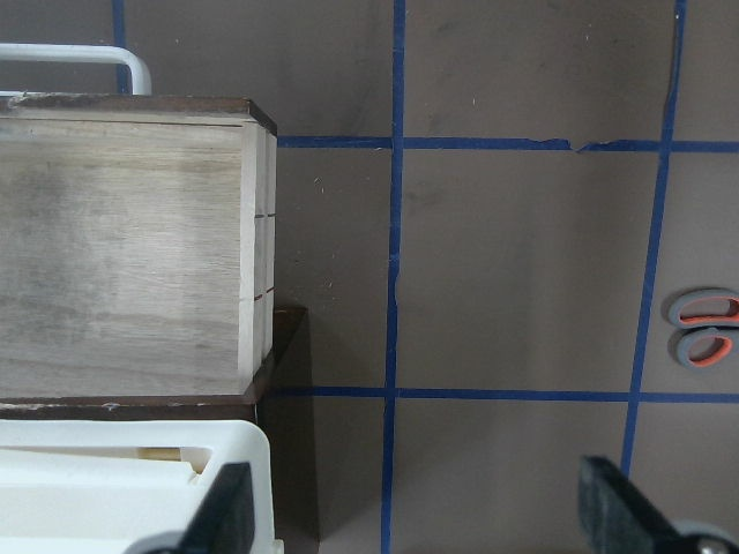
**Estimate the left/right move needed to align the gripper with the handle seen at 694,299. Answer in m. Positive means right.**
0.286

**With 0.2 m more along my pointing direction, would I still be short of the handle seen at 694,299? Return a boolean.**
True

